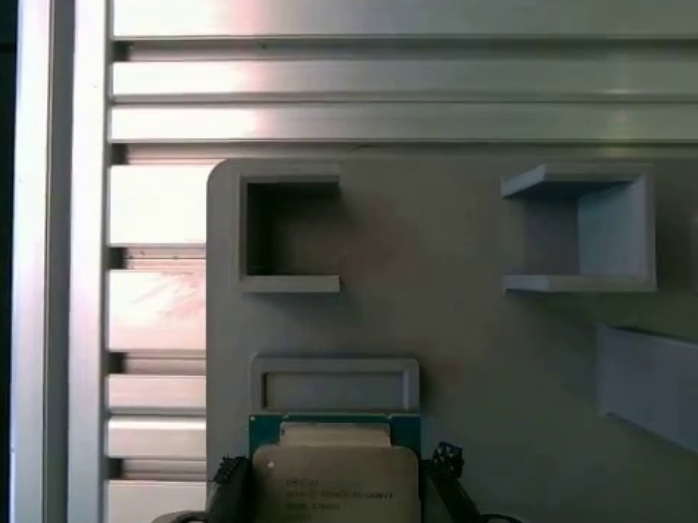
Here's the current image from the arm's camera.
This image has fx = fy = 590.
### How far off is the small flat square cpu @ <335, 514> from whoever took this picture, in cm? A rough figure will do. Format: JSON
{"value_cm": 15}

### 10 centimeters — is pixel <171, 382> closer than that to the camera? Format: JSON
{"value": false}

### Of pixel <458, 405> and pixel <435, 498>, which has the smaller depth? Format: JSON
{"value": "pixel <435, 498>"}

